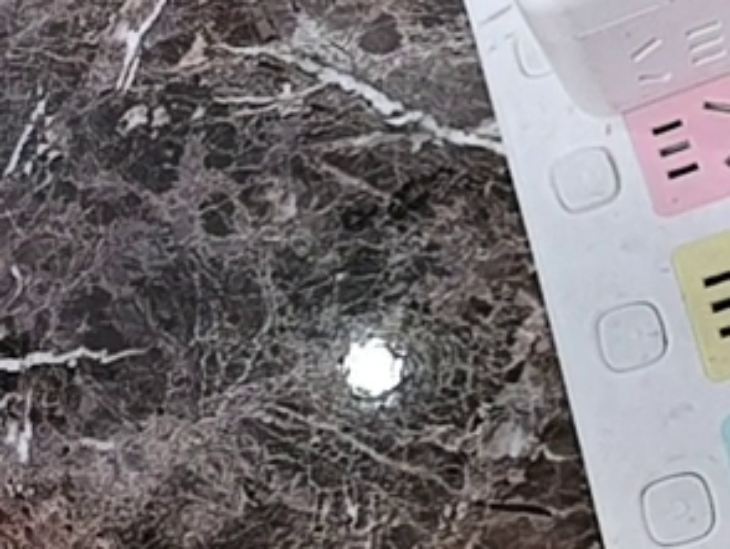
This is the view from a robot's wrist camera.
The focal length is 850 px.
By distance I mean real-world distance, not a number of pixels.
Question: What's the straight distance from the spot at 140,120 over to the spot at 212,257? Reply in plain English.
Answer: It's about 0.078 meters.

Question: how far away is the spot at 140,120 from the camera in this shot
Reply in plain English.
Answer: Somewhere near 0.333 meters.

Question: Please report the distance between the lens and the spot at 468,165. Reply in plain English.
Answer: 0.258 meters.

